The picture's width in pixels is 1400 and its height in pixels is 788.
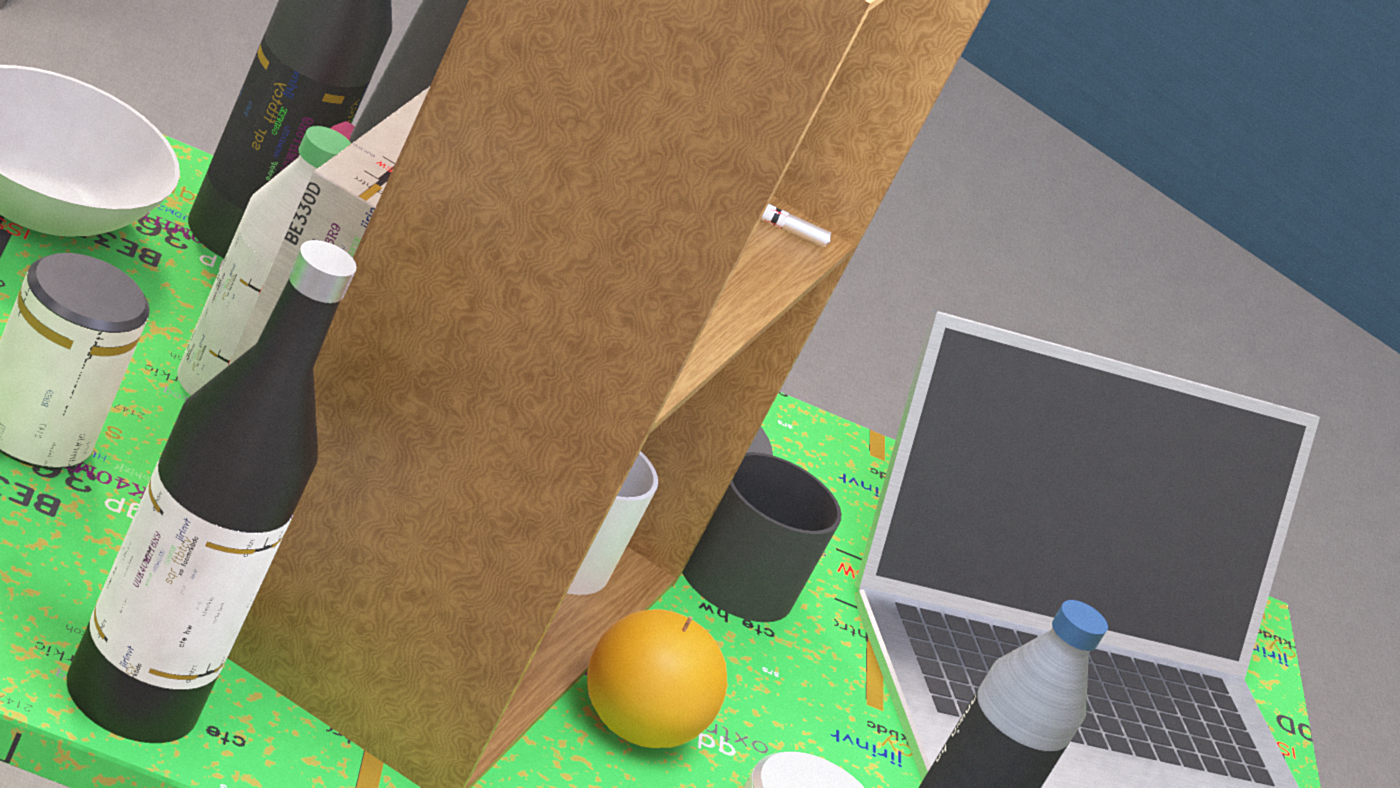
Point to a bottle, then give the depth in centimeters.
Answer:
[1023, 709], 196.7 centimeters

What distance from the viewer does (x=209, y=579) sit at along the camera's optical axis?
5.791 feet

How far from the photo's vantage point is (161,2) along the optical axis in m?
4.503

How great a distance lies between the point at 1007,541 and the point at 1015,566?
1.9 cm

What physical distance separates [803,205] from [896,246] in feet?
9.259

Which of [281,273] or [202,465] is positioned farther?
[281,273]

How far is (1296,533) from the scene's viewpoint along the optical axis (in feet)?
15.286

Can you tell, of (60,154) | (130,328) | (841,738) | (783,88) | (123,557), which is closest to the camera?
(783,88)

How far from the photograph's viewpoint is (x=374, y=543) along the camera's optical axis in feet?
6.066

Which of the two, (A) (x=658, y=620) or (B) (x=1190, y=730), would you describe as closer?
(A) (x=658, y=620)

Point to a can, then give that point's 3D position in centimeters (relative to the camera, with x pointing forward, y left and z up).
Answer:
(65, 357), at (193.9, 36.5, 2.1)

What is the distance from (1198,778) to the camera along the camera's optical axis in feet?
7.329

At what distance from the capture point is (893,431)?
4401 millimetres

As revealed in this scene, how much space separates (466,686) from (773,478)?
41.3 centimetres

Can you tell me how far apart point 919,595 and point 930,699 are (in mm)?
113

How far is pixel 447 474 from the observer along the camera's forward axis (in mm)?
1816

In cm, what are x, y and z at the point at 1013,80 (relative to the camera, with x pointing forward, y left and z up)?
(551.7, -51.4, 51.4)

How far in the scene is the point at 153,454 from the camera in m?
2.046

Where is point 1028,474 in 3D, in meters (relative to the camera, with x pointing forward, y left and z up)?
(2.283, -0.223, -0.055)
